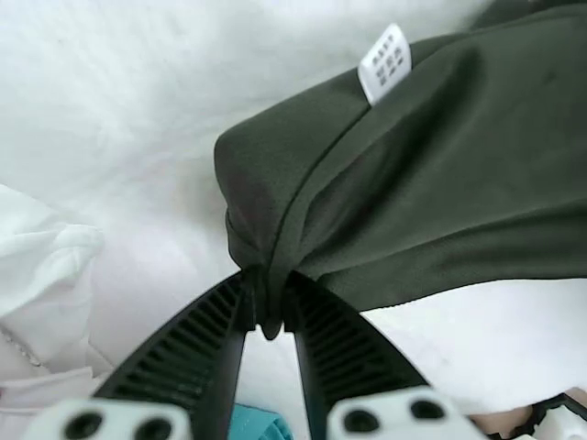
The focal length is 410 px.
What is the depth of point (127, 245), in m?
0.176
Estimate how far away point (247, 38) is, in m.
0.141
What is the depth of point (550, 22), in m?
0.133
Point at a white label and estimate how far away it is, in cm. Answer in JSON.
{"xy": [385, 62], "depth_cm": 13.2}
